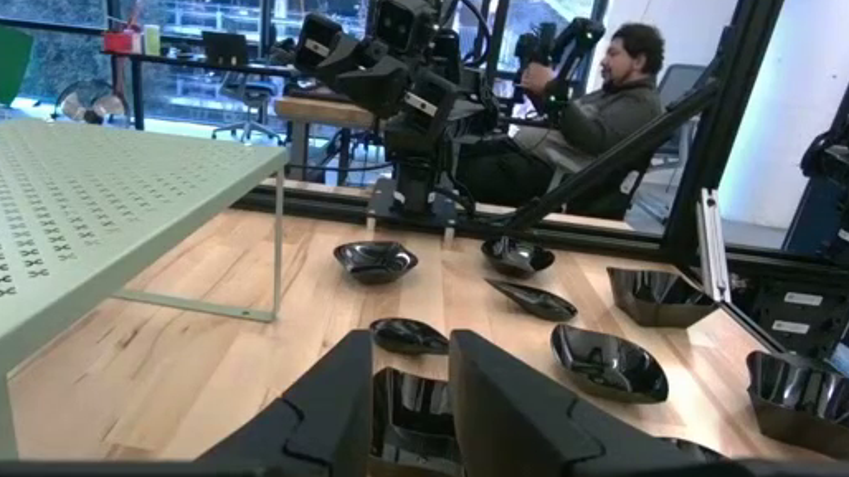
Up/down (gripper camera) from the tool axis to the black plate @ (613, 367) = down
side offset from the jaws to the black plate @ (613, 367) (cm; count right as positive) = 18.2
